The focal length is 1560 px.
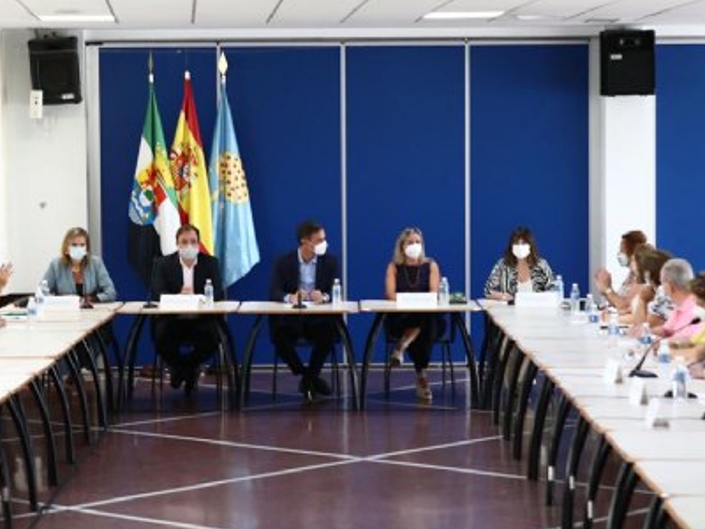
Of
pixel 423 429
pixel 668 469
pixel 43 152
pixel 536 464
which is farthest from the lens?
pixel 43 152

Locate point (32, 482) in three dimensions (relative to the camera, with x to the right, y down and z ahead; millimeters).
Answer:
(-1580, 1076, 7650)

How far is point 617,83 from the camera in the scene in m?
12.9

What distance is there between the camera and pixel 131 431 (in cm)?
999

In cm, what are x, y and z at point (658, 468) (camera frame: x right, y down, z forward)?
(103, 69, 531)

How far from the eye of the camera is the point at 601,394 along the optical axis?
7104 millimetres

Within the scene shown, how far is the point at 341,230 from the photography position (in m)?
13.1

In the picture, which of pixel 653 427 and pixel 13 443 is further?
pixel 13 443

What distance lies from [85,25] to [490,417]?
4527 millimetres

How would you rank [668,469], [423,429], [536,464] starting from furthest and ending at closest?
[423,429], [536,464], [668,469]

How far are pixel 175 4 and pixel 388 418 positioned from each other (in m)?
3.19

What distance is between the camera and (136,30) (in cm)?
1290

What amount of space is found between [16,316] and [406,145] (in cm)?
405

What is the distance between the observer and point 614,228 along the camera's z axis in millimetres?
13087

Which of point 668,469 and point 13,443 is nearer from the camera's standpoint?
point 668,469

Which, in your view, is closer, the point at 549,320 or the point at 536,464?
the point at 536,464

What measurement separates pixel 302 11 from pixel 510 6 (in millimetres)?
1510

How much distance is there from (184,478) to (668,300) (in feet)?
10.7

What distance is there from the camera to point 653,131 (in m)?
13.1

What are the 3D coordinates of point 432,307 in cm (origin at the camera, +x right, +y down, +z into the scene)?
(56, 30, 1092)

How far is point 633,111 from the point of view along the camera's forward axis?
1307 centimetres

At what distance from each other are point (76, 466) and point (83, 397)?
2.45 ft

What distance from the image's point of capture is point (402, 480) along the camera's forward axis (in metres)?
8.40
